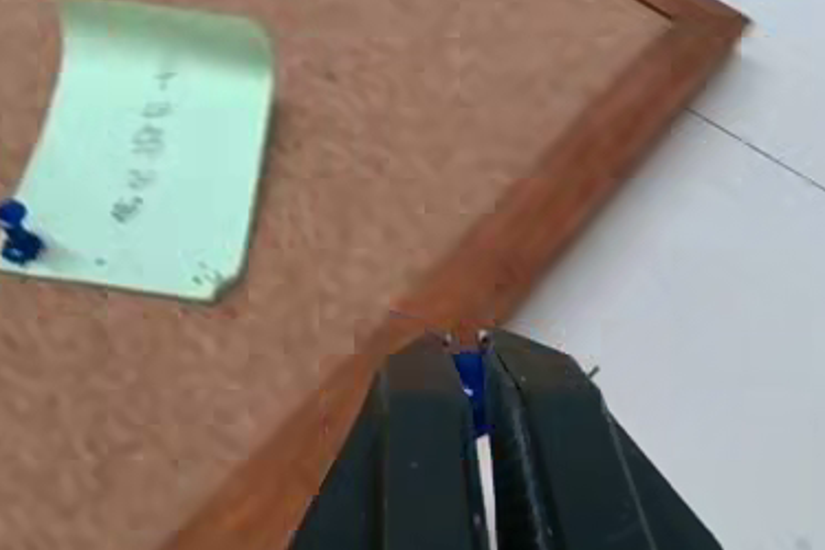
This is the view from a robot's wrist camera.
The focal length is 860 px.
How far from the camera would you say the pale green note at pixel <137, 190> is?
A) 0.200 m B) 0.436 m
A)
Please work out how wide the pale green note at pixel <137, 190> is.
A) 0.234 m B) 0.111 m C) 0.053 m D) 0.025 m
C)
